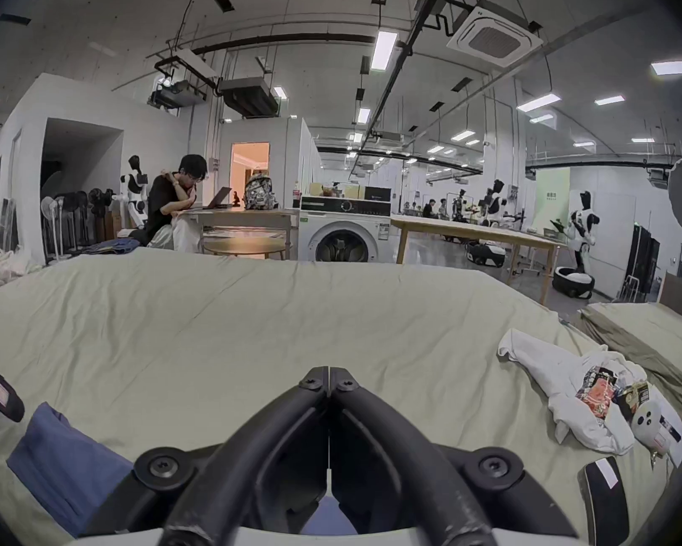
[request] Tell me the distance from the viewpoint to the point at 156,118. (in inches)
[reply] 143in
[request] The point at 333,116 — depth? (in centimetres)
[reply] 748cm
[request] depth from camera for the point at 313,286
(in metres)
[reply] 0.71m
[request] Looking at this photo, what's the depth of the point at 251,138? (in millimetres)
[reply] 5591mm
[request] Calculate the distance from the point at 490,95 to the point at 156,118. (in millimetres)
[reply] 8715mm
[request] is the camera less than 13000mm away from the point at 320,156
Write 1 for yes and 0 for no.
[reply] 1
